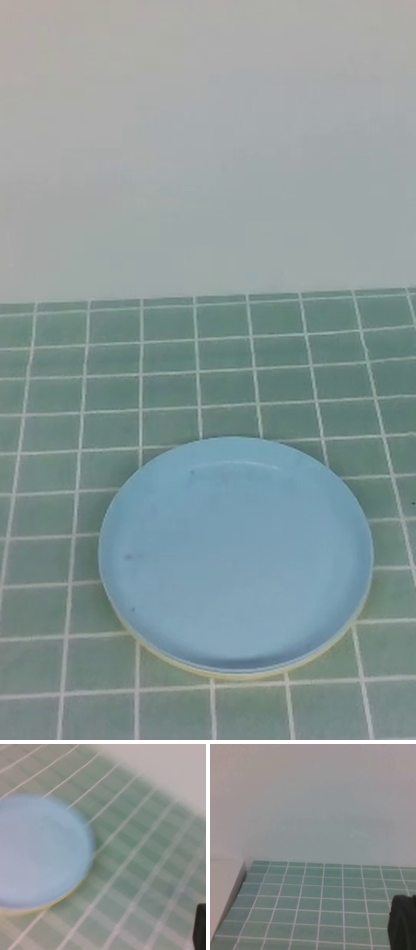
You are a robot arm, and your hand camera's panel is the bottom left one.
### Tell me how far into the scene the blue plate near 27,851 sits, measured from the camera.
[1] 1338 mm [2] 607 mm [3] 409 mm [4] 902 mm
[3] 409 mm

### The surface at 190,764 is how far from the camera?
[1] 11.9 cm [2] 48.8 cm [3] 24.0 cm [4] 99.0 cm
[2] 48.8 cm

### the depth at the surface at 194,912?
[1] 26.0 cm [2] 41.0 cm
[2] 41.0 cm

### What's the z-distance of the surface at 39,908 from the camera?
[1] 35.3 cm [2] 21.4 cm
[1] 35.3 cm

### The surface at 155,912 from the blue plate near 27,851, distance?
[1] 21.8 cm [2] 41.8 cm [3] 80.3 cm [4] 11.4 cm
[1] 21.8 cm

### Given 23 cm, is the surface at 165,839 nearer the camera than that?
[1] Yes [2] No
[2] No

